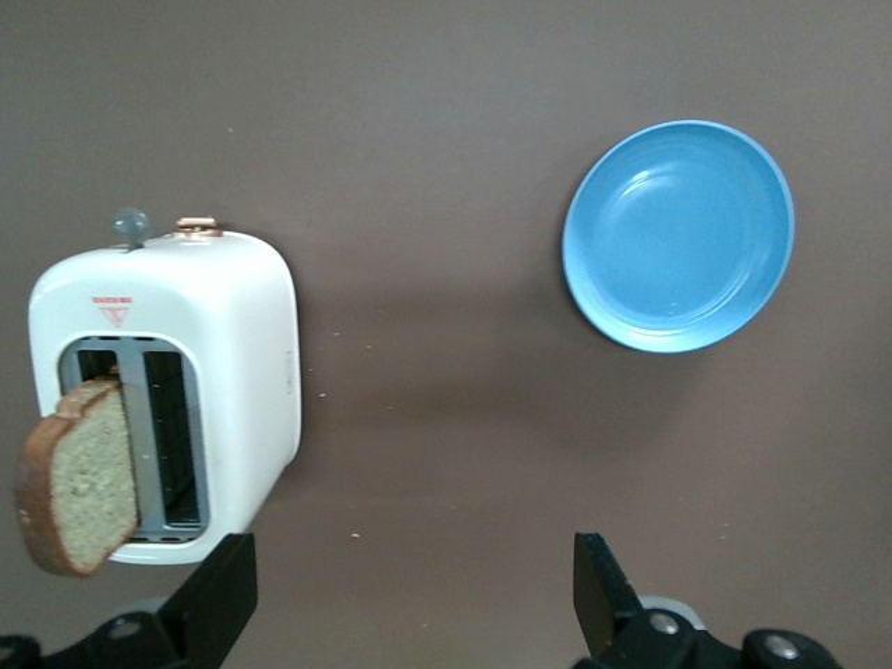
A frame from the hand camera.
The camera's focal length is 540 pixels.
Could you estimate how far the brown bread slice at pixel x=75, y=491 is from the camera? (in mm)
309 mm
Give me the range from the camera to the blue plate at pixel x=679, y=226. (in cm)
47.9 cm
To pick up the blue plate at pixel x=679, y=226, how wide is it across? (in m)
0.199 m
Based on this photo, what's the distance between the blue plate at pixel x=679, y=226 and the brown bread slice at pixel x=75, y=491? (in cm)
49.1 cm
